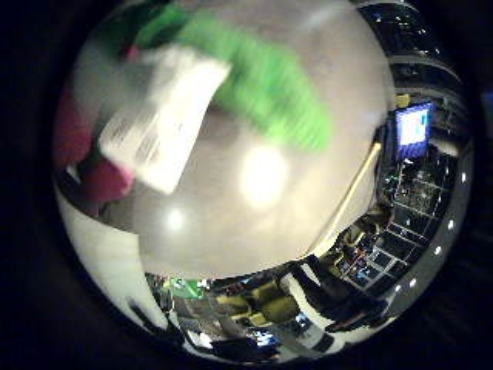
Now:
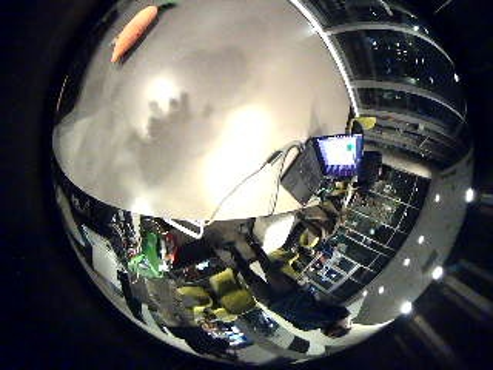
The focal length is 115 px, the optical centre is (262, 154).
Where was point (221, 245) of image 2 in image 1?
hidden
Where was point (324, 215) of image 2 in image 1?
[378, 208]
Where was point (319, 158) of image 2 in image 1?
[394, 138]
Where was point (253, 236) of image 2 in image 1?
hidden
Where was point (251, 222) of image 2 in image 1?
hidden
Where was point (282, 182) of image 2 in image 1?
[380, 172]
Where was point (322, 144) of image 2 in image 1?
[401, 118]
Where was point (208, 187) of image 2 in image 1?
[321, 202]
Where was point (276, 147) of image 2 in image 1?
[377, 119]
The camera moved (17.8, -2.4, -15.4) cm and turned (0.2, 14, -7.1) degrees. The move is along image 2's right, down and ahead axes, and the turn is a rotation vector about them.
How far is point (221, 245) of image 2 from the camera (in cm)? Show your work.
In image 1: hidden, so can't triangulate
Depth ≈ 118.9 cm
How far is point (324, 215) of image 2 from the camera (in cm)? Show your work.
In image 1: (378, 208)
Lens distortion: too large to triangulate
Depth ≈ 123.0 cm
